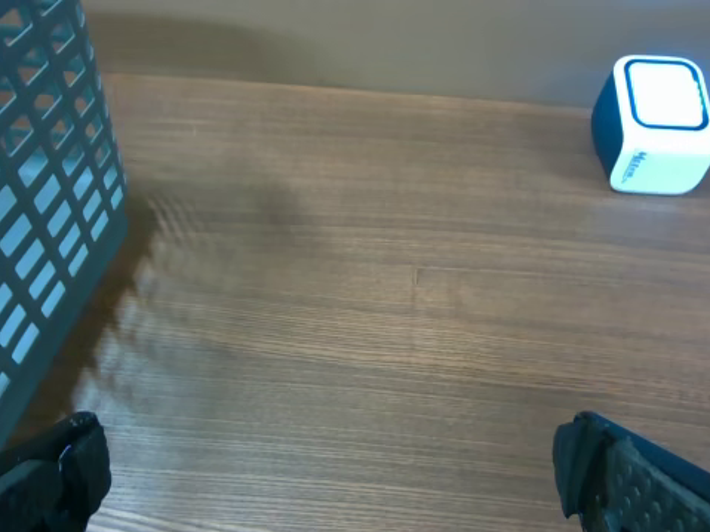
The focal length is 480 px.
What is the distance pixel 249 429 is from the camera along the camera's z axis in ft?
1.08

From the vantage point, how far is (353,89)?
1.987 ft

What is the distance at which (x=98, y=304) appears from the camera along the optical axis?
0.39 metres

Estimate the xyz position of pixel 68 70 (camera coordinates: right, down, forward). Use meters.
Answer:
(-0.184, -0.126, 0.302)

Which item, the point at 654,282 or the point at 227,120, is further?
the point at 227,120

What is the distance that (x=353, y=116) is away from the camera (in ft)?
1.87

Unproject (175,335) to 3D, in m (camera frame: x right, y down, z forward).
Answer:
(-0.142, 0.055, 0.375)

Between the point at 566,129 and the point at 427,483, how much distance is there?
441 mm

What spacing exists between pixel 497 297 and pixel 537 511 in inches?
6.55

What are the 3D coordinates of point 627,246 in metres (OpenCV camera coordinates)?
(0.253, -0.018, 0.452)

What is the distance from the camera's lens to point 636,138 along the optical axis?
462mm

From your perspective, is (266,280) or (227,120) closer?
(266,280)

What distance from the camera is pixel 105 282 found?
40.5 centimetres

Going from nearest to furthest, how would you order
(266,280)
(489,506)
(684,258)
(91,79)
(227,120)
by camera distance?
(489,506) < (91,79) < (266,280) < (684,258) < (227,120)

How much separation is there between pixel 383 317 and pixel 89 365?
0.23 metres

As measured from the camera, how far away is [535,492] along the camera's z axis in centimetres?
31.2

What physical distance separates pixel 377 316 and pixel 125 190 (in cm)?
24.3

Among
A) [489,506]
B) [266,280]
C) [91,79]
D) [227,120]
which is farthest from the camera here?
[227,120]

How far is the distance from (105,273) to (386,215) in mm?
259

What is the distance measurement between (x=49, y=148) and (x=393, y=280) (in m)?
0.27

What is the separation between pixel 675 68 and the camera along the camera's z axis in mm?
488

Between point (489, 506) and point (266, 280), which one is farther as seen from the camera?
point (266, 280)

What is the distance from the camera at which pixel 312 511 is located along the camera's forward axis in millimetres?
299
